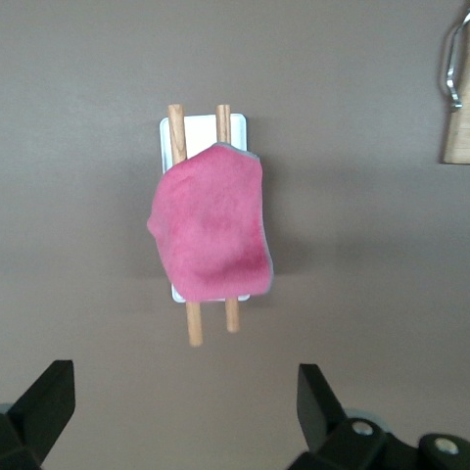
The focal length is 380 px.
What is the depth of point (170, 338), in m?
0.540
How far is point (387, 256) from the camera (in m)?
0.502
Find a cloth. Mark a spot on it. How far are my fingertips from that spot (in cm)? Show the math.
Where the fingertips would meet: at (186, 382), depth ≈ 16.4 cm
Cloth: at (206, 224), depth ≈ 37.1 cm
Forward = object depth − fingertip depth = 37.1 − 16.4 = 20.7 cm
Right of the fingertips ≈ 0.6 cm
Down from the fingertips ≈ -7.6 cm
Total distance = √(forward² + right² + down²) = √(20.7² + 0.6² + (-7.6)²) = 22.1 cm
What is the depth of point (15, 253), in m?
0.519
